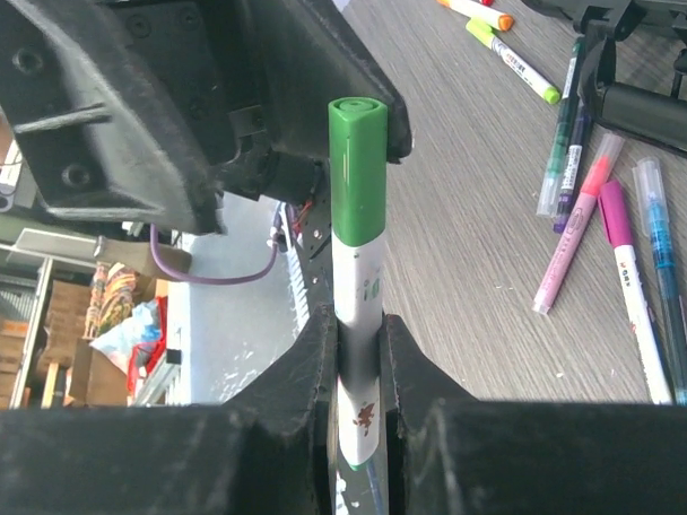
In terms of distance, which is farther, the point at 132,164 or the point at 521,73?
the point at 521,73

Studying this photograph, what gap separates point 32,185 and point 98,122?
0.939 metres

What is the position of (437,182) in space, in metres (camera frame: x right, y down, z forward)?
(0.084, -0.066, 0.430)

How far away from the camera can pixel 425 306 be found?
405 millimetres

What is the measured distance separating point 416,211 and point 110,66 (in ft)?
1.206

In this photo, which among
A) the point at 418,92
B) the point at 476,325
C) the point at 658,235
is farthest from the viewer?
the point at 418,92

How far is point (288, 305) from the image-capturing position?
23.57 inches

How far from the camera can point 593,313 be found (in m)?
0.282

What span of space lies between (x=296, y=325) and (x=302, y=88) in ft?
1.507

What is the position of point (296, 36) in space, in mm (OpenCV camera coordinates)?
(-11, -54, 122)

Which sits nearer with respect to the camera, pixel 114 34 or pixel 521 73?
pixel 114 34

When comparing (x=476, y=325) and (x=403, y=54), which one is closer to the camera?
(x=476, y=325)

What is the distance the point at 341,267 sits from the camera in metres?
0.118

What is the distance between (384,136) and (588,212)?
0.241 metres

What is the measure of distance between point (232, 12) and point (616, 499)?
162mm

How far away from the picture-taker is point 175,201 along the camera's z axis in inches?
3.69

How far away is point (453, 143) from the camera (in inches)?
16.73

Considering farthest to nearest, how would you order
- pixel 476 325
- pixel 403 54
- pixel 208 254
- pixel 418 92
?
pixel 208 254 > pixel 403 54 > pixel 418 92 > pixel 476 325

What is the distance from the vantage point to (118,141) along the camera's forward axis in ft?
0.373

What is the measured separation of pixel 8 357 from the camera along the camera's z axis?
141.24 inches

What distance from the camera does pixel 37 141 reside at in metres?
0.131

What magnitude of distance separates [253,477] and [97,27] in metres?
0.093

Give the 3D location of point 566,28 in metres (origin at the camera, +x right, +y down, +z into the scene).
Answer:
(0.164, -0.168, 0.350)
